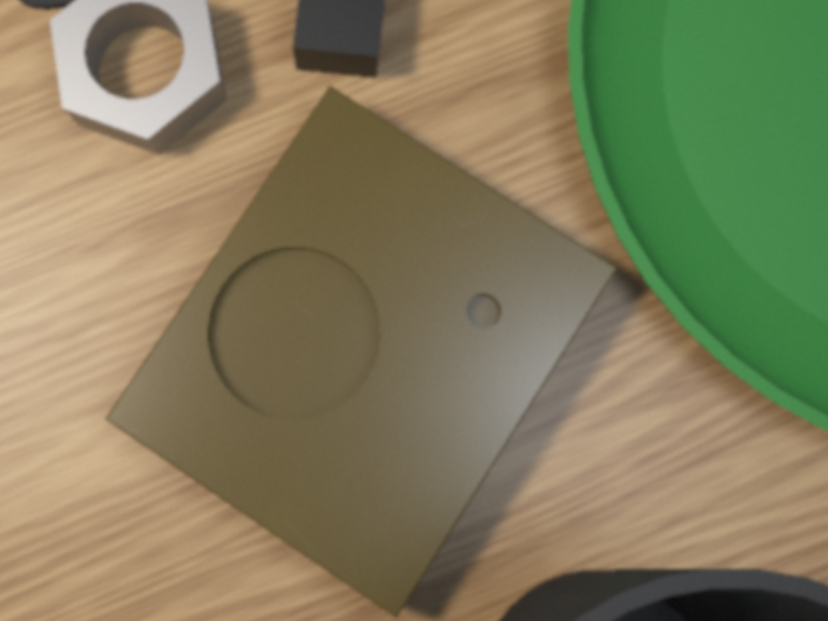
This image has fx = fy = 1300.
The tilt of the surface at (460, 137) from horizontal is 0 degrees.
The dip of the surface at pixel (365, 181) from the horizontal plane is 0 degrees.
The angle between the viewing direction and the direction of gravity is 6 degrees.
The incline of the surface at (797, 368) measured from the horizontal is 28 degrees.
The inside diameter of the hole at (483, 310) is 0.3 inches.
